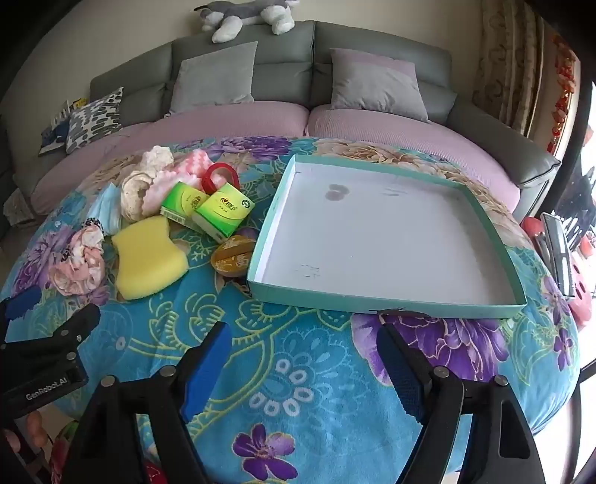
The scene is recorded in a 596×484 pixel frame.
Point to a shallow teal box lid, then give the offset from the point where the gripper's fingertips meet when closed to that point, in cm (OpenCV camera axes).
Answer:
(465, 197), offset (26.9, -14.5, 16.8)

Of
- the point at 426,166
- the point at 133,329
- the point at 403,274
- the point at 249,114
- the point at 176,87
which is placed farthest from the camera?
the point at 176,87

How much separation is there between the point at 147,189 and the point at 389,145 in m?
0.520

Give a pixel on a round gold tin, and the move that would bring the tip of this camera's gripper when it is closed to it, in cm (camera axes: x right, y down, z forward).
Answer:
(233, 256), offset (-6.6, -4.3, 8.3)

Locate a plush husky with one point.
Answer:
(245,14)

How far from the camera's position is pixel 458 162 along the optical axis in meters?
0.497

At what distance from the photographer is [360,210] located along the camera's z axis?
278 mm

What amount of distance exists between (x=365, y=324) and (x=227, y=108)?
857 mm

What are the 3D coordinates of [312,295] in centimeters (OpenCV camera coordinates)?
(0.8, 2.5, 17.4)

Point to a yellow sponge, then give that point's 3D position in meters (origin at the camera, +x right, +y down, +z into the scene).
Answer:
(147,256), at (-0.149, -0.006, 0.185)

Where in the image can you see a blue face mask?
(106, 208)

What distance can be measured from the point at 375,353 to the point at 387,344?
0.079m

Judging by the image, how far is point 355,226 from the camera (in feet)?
0.847

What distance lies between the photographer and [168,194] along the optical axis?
225mm

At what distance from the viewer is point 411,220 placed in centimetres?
26.8

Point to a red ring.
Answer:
[220, 178]

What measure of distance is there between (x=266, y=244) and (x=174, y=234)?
126mm

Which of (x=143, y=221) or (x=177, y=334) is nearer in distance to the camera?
(x=177, y=334)

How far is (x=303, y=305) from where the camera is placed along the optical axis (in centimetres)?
18.7

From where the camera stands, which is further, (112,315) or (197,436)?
(112,315)

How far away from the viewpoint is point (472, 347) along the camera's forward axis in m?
0.160

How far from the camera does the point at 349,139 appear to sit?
19.89 inches

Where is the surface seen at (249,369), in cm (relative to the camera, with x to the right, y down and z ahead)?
(-3.9, 7.9, 15.5)
